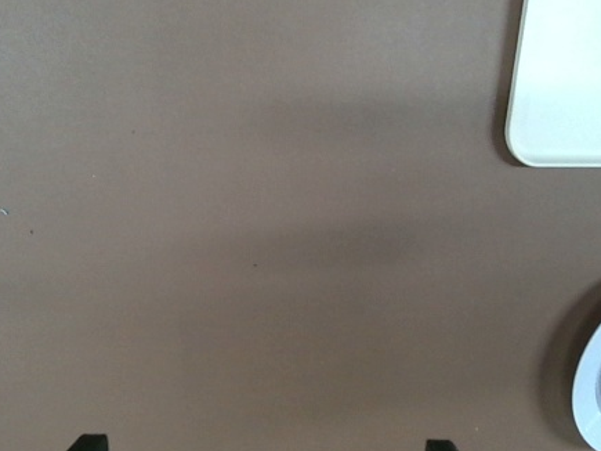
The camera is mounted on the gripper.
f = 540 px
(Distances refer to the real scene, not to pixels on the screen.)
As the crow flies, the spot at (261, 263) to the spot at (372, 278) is 3.9 in.
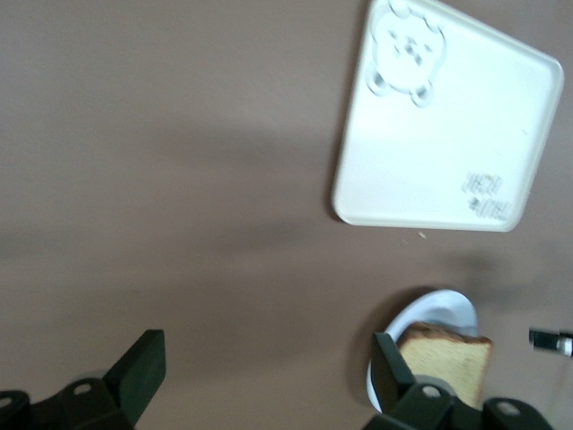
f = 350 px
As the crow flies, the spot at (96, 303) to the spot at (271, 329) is 7.8 in.
